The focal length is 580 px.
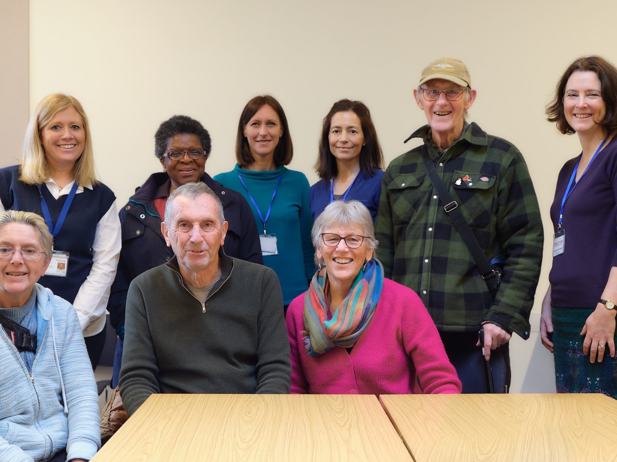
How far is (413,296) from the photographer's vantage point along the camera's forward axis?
88.3 inches

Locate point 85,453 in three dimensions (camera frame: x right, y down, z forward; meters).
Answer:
(-0.71, 0.71, 1.83)

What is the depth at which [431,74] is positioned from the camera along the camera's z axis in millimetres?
2480

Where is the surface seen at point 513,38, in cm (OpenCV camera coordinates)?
(147, -138, 414)

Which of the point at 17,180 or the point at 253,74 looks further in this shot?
the point at 253,74

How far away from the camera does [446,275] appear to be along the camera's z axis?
244cm

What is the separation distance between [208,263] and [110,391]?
6.11 feet

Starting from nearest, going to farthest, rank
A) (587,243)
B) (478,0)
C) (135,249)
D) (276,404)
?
1. (276,404)
2. (587,243)
3. (135,249)
4. (478,0)

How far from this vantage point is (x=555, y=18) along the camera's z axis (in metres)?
4.13

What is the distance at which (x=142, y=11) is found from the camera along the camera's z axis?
13.7ft

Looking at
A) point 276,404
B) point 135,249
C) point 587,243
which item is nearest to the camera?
point 276,404

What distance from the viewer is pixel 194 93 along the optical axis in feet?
13.8

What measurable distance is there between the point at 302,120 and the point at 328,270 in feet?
7.14

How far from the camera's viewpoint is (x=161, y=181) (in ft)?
9.41

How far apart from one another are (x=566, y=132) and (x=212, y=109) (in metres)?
2.52

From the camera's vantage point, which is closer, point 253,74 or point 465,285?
point 465,285

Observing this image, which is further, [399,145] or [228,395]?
[399,145]

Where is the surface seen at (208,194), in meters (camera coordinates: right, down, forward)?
(-0.38, -0.14, 2.17)

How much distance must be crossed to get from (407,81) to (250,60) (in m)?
1.15

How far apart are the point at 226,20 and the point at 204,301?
2722mm

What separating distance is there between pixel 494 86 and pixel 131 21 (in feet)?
8.79

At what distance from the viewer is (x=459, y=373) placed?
248 cm

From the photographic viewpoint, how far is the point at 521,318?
2354 mm
